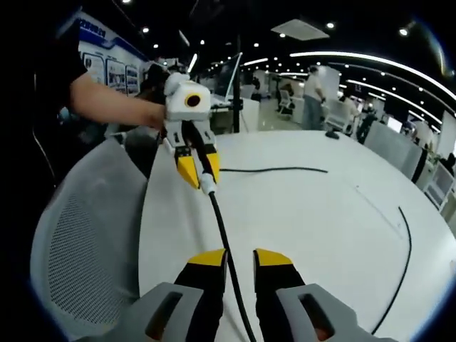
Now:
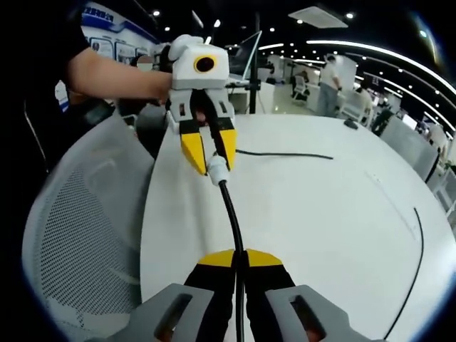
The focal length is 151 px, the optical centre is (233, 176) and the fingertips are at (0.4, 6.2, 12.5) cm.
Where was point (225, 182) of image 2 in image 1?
[213, 192]
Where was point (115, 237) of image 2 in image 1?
[114, 249]
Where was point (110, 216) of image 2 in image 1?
[110, 230]
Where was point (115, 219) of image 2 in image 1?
[114, 233]
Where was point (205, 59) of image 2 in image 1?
[193, 96]
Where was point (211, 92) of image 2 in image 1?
[198, 123]
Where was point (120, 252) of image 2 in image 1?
[117, 264]
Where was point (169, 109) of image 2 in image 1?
[165, 136]
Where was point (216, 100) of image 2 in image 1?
[201, 129]
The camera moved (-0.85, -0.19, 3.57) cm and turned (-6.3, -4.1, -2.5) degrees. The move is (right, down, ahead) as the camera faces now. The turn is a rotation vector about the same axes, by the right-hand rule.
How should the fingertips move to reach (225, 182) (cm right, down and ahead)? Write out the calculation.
In image 1: (213, 192)
Lens distortion: small
Corrected for the turn = (213, 192) rotated by (6.3, 4.1, 2.5) degrees = (224, 175)
Shift in y = 175 - 182 = -7 px, too small to triangulate
Estimated depth ~ 15.3 cm
Right of the camera = (x - centre x) * depth / focal length = (225 - 233) * 15.3 / 151 = -0.8 cm
Down from the camera = (y - centre y) * depth / focal length = (182 - 176) * 15.3 / 151 = 0.6 cm
Offset = (right, down, depth) - fingertips = (-0.8, 0.6, 15.3) - (0.4, 6.2, 12.5) = (-1.2, -5.6, 2.8) cm
Between the fingers? no
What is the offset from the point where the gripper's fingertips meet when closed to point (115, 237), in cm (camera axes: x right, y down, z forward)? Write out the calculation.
In image 1: (114, 249)
Lens distortion: too large to triangulate
Estimated depth ~ 16.8 cm
Right of the camera ~ -18.4 cm
Down from the camera ~ 9.5 cm
Offset = (right, down, depth) - fingertips = (-18.4, 9.5, 16.8) - (0.4, 6.2, 12.5) = (-18.8, 3.3, 4.3) cm
Between the fingers? no
